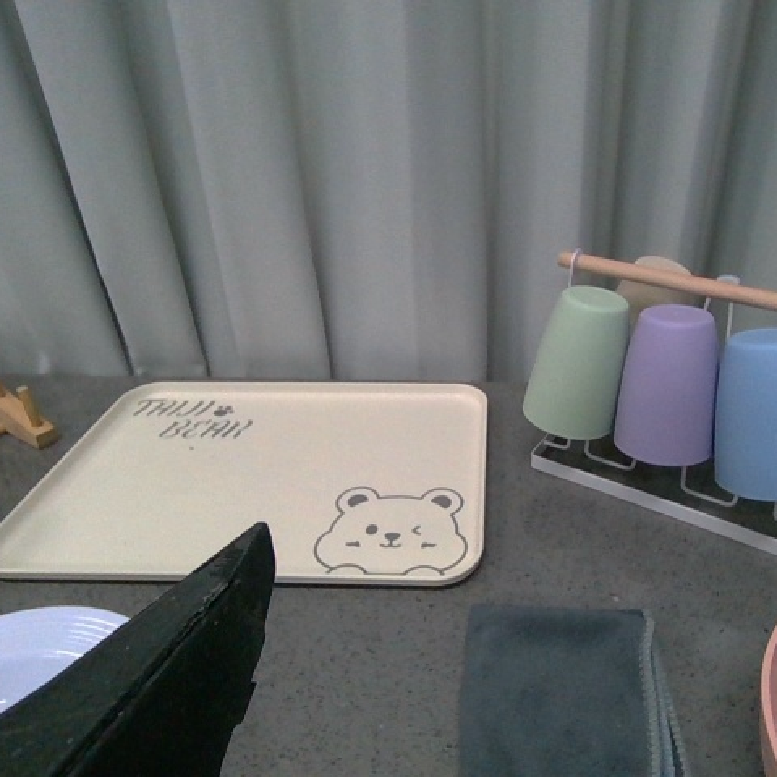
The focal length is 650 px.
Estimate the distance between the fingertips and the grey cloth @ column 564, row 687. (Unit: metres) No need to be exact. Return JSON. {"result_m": 0.32}
